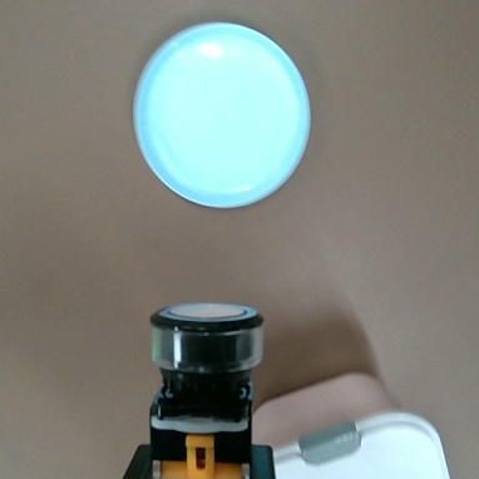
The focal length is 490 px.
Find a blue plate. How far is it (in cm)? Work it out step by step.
Location: (222, 105)
Edge pixels: (134, 115), (309, 115)
Size in pixels = 309 − 134 = 175 px
Real size ≈ 18.7 cm
Depth = focal length × real size / size in pixels = 490 × 18.7 / 175 = 52.4 cm
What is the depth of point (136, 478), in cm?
13.7
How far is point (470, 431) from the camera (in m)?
0.731
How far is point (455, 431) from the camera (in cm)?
73.0
